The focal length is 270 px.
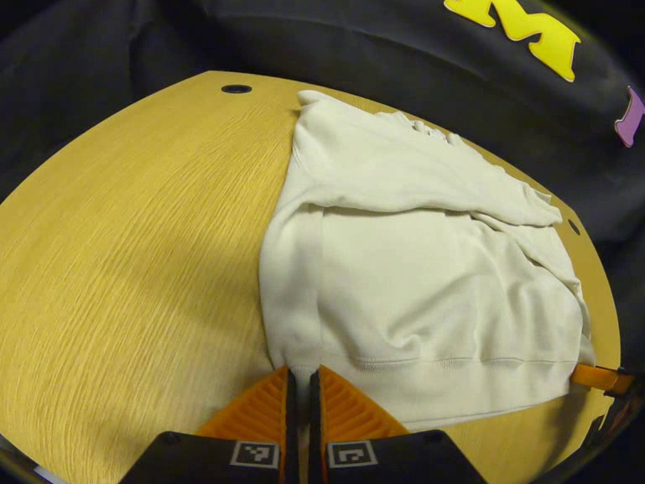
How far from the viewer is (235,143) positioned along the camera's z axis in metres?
0.25

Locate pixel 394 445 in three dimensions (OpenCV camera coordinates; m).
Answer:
(0.024, 0.072, 0.059)

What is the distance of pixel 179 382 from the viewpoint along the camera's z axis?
0.358 ft

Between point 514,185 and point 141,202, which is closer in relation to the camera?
point 141,202

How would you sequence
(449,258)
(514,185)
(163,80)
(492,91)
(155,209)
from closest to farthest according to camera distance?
(155,209)
(449,258)
(514,185)
(492,91)
(163,80)

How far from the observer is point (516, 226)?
0.26 meters

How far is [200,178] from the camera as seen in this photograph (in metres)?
0.21

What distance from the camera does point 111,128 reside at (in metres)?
0.23

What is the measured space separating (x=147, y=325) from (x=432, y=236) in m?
0.22

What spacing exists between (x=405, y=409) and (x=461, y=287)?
106mm

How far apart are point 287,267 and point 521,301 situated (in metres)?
0.20

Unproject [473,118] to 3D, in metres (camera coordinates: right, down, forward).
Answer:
(0.334, -0.313, 0.464)

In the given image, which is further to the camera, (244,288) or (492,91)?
(492,91)

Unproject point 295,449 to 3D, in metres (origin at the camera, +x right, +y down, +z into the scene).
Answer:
(-0.008, 0.079, 0.065)

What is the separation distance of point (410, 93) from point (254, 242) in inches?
19.84

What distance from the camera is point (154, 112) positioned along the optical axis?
27.4cm

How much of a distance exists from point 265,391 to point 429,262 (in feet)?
0.50

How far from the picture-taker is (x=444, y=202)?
0.23 meters

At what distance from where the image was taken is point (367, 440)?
6.3 centimetres

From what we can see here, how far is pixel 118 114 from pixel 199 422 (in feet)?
1.39

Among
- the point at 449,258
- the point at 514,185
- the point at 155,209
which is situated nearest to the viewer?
the point at 155,209

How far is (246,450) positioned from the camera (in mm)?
55

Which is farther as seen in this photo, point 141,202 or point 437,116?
point 437,116
